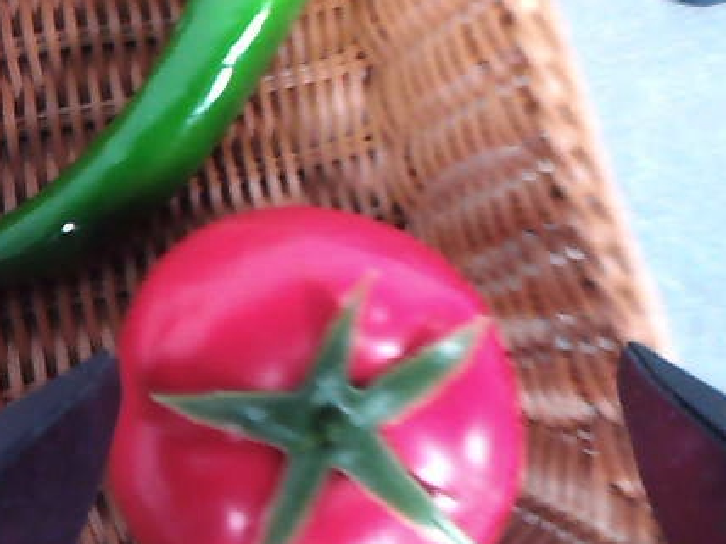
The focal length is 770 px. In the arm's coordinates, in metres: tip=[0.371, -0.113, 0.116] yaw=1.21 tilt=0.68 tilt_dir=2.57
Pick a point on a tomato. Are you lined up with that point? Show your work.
Tomato: at (321, 399)
Going straight down, the gripper lands at: (369, 372)
Gap right in the image ≈ -0.008 m
Gap up in the image ≈ -0.004 m
Image right, in the arm's axes = (cos(yaw), sin(yaw)) = (cos(1.21), sin(1.21)) = (0.353, 0.936)
Image up, in the arm's axes = (-sin(yaw), cos(yaw)) = (-0.936, 0.353)
Move = gap right * image right + gap up * image up = -0.008 * (0.353, 0.936) + (-0.004) * (-0.936, 0.353) = (0.001, -0.009) m
New position = tip + move = (0.371, -0.113) + (0.001, -0.009) = (0.372, -0.122) m
Distance to move = sqrt(0.001^2 + (-0.009)^2) = 0.009 m
Lined up (within 0.02 m)? 0.009 < 0.02, so yes
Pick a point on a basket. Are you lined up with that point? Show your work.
Basket: at (496, 100)
Going straight down, the gripper lands at: (369, 372)
Gap right in the image ≈ 0.035 m
Gap up in the image ≈ 0.064 m
Image right, in the arm's axes = (cos(yaw), sin(yaw)) = (cos(1.21), sin(1.21)) = (0.353, 0.936)
Image up, in the arm's axes = (-sin(yaw), cos(yaw)) = (-0.936, 0.353)
Move = gap right * image right + gap up * image up = 0.035 * (0.353, 0.936) + 0.064 * (-0.936, 0.353) = (-0.048, 0.055) m
New position = tip + move = (0.371, -0.113) + (-0.048, 0.055) = (0.323, -0.058) m
Distance to move = sqrt((-0.048)^2 + 0.055^2) = 0.073 m
Lined up (within 0.02 m)? 0.073 >= 0.02, so no
